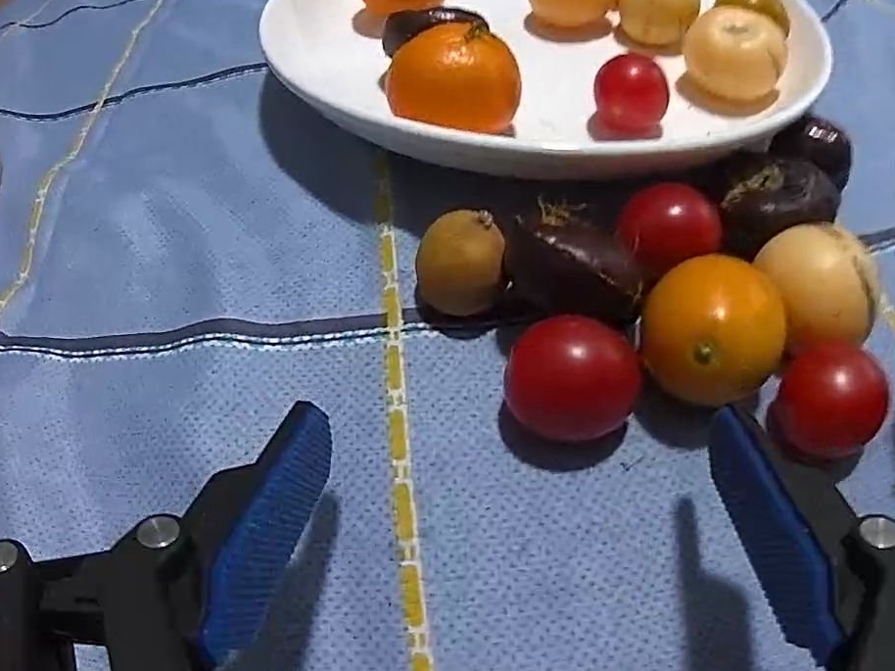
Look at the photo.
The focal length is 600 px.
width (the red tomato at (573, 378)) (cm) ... 3.1
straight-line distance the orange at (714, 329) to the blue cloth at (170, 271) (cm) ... 17.0
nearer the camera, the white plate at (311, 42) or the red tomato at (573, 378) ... red tomato
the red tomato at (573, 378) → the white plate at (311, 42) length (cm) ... 20.2
